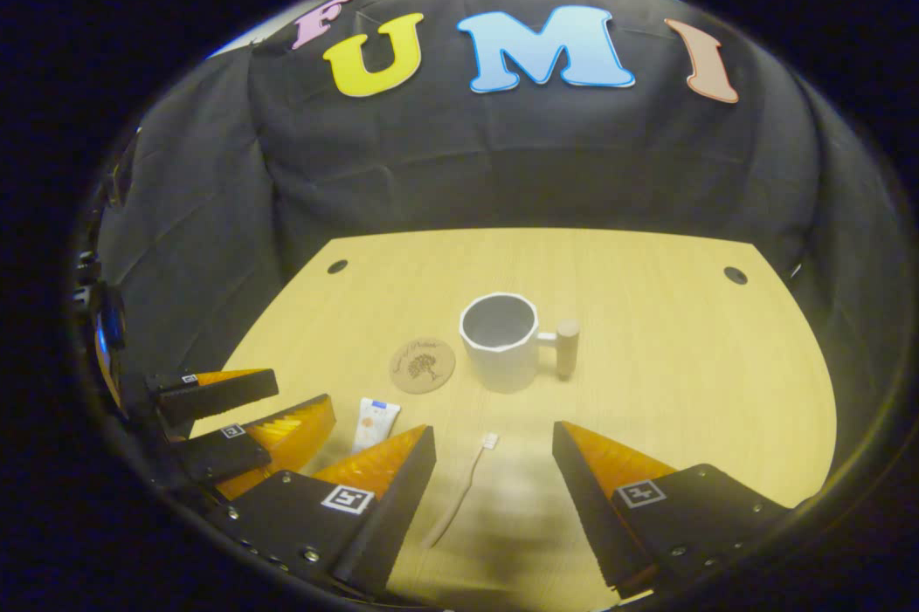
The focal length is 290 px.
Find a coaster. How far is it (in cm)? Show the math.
Position in the image: (423, 365)
Edge pixels: (391, 378), (455, 352)
Size in the image = √((455 - 391)² + (378 - 352)²) = 69 px
Physical size ≈ 8.2 cm
Distance from the camera = focal length × physical size / size in the image = 290 × 8.2 / 69 = 34.5 cm
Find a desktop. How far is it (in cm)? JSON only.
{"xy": [675, 350], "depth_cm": 32.4}
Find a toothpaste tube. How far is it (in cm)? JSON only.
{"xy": [375, 422], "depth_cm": 26.9}
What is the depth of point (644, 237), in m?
0.533
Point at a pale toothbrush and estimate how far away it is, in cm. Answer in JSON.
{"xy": [461, 488], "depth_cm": 21.9}
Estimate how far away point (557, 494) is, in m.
0.205
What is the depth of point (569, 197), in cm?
63.0
